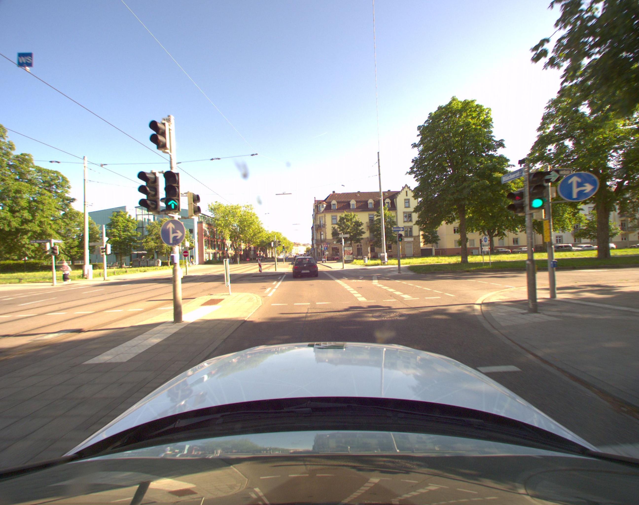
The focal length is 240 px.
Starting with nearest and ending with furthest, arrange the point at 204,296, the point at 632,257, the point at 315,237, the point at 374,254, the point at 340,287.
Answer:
the point at 204,296
the point at 340,287
the point at 632,257
the point at 374,254
the point at 315,237

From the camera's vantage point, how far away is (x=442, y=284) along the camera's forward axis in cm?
1021

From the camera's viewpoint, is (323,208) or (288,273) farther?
(323,208)

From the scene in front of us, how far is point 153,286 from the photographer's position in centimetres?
1387

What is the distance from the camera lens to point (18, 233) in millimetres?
20880

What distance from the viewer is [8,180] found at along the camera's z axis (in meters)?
19.6

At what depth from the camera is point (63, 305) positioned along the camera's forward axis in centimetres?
848

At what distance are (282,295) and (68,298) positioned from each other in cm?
955

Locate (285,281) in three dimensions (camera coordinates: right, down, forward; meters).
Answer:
(-2.28, 1.77, 14.28)

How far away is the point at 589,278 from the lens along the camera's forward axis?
1066cm

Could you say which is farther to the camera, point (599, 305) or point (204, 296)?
point (204, 296)

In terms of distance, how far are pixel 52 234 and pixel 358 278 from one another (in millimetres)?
26478

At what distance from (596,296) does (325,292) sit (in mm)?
7921

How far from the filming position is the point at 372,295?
830 centimetres

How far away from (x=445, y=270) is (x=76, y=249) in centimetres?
5639

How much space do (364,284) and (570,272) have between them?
11.6 m

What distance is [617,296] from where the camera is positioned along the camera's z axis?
638 cm

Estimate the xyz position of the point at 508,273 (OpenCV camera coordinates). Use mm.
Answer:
(10761, 1299, 13931)

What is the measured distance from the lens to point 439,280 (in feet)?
37.8

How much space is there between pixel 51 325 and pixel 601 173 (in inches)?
1318

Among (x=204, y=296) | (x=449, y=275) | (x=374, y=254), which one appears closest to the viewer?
(x=204, y=296)

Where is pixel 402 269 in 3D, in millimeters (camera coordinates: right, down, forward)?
(6144, 1447, 18706)

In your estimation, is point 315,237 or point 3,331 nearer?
point 3,331
